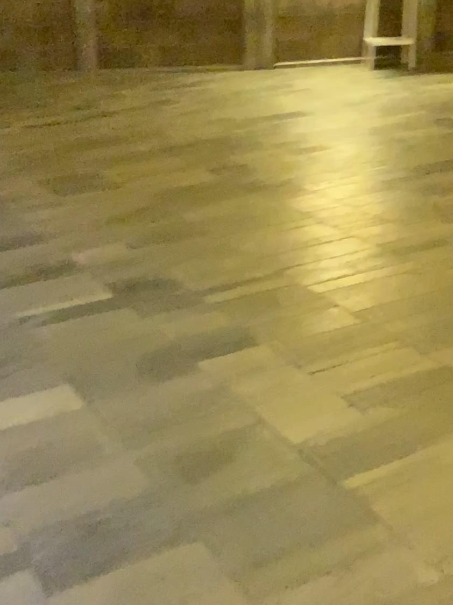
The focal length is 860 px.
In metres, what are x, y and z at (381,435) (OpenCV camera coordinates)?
(0.48, 0.41, 2.65)

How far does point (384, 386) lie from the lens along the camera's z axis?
9.64 ft

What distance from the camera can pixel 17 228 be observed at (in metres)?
4.77

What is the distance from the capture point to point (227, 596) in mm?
1973

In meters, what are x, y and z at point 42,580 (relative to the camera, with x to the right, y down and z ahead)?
(-0.45, 0.68, 2.04)

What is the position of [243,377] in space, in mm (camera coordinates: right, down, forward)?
(61, 268, 3033)

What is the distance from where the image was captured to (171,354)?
127 inches

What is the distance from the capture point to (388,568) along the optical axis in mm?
2051

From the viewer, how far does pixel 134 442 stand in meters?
2.64

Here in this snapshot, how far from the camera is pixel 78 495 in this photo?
7.81ft

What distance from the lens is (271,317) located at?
3.52 m

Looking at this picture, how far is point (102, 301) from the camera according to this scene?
3720 millimetres

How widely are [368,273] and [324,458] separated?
5.15 feet
